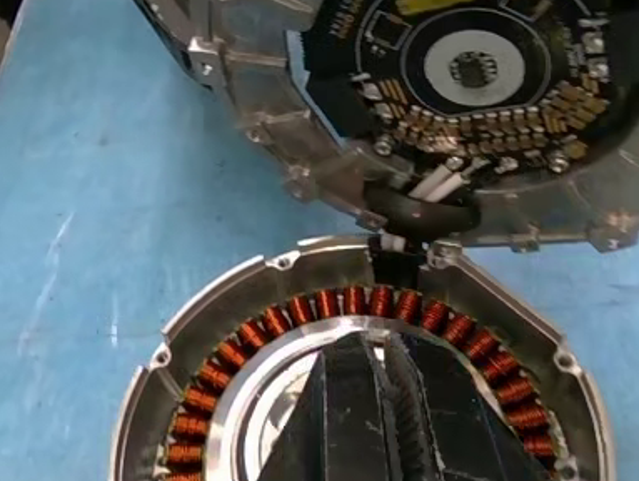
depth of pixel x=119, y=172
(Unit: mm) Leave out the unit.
214

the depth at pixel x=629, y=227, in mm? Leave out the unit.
118

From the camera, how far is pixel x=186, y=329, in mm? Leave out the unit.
132

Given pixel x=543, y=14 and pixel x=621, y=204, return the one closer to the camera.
pixel x=543, y=14

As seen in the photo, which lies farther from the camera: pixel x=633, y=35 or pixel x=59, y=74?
pixel x=59, y=74

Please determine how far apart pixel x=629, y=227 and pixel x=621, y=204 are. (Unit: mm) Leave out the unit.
6

